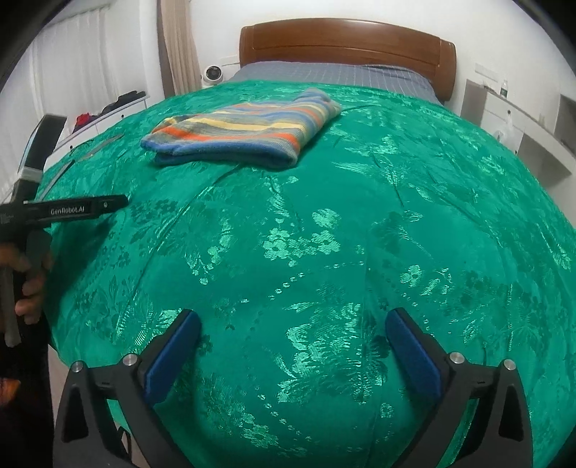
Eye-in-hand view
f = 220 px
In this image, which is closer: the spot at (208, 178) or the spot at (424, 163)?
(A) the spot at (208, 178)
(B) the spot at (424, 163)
A
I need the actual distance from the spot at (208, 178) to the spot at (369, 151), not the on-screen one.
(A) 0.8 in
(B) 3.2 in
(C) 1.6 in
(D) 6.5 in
D
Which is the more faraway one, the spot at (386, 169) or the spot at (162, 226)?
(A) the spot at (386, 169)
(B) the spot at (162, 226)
A
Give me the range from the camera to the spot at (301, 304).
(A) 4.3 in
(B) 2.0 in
A
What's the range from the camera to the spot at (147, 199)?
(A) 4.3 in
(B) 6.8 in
B
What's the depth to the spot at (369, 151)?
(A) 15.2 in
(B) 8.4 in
B
